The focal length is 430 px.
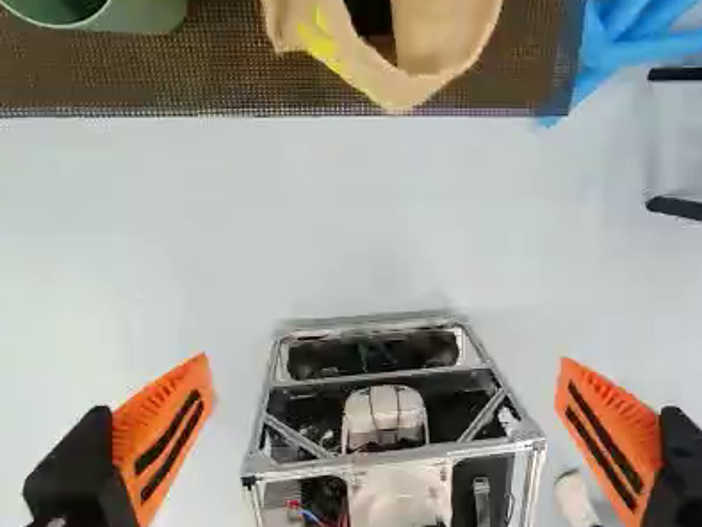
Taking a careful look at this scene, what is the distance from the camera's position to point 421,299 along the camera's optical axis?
48.71 inches

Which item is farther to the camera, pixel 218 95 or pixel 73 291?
pixel 73 291

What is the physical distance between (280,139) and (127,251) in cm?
49.6

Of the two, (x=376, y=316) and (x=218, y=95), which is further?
(x=376, y=316)

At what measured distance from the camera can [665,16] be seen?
88.9cm

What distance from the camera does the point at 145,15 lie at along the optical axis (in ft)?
1.105

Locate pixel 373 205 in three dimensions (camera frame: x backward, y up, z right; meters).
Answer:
(-1.138, 0.152, 0.061)

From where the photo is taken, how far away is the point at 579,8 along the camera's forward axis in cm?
42.8

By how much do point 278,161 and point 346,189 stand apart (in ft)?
0.596

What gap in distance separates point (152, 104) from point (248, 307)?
0.829m

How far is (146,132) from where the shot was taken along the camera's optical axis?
1054 millimetres

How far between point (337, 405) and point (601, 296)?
89.5 cm

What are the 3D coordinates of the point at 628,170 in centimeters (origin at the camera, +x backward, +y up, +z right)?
(-113.6, 26.0, 77.1)

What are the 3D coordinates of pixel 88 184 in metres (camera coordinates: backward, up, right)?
(-1.091, 0.191, -0.635)

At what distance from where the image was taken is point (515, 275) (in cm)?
122.4

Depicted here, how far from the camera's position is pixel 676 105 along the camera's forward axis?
108.8 centimetres

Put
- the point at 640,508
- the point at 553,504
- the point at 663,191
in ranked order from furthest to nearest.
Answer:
the point at 553,504 → the point at 663,191 → the point at 640,508

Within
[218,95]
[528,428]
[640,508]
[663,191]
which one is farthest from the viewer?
[663,191]

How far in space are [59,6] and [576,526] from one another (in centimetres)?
192.3

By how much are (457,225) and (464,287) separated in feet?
0.628

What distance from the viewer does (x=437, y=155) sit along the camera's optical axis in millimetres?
1100

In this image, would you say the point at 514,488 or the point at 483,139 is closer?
the point at 514,488

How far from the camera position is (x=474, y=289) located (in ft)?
4.048
